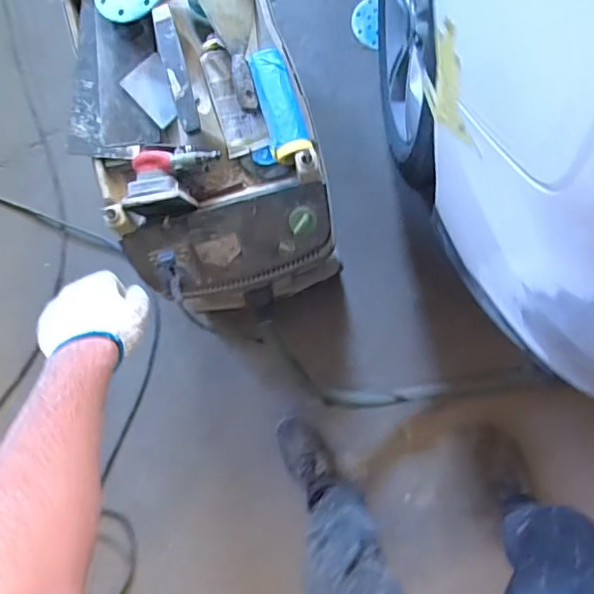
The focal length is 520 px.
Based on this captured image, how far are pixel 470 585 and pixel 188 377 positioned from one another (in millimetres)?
745

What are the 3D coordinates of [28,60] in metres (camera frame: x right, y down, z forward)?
(-0.710, -0.624, 1.378)

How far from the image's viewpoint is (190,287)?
82.9 centimetres

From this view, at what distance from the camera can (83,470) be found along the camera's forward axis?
325 millimetres

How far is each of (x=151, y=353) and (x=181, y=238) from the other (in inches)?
20.73

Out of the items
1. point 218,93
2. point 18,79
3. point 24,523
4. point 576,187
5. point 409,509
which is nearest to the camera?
point 24,523

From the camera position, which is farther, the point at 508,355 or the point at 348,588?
the point at 508,355

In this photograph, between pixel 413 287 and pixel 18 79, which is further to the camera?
pixel 18 79

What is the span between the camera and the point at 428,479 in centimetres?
114.3

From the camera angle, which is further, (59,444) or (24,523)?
(59,444)

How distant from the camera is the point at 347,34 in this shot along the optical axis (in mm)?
1298

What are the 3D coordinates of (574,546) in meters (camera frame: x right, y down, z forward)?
(0.358, 0.321, 0.671)

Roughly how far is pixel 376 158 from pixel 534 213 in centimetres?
70.8

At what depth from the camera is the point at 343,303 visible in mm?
1179

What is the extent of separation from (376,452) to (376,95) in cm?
82.4

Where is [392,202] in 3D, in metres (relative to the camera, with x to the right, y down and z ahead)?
(0.224, -0.223, 1.225)

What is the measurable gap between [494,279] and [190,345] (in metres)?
0.73

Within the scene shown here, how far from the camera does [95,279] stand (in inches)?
20.39

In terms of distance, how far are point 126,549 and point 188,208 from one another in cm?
85.3

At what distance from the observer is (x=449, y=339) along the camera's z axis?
116.5cm

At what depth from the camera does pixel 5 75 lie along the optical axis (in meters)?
1.38

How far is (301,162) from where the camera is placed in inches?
29.19

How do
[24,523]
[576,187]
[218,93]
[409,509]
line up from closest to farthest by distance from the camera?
[24,523] → [576,187] → [218,93] → [409,509]
